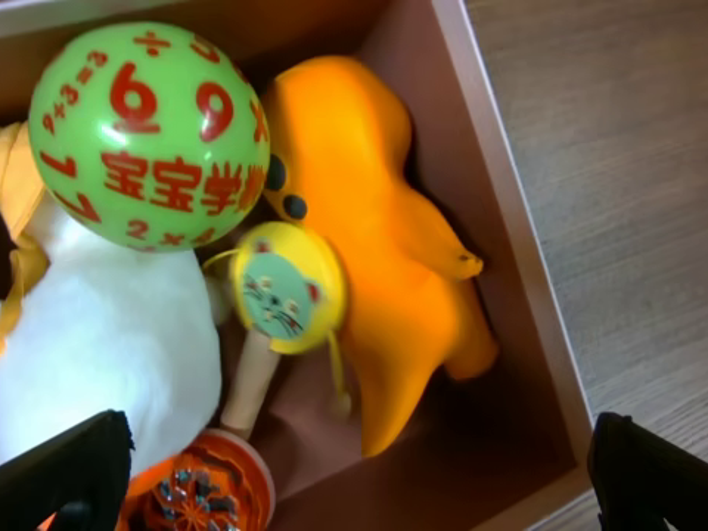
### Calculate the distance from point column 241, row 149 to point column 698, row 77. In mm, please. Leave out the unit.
305

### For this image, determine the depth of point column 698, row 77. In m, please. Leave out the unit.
0.291

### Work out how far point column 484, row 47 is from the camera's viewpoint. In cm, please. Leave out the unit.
25.1

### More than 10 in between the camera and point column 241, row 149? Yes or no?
no

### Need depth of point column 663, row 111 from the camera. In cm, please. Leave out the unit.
28.3

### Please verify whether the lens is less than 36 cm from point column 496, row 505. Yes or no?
yes

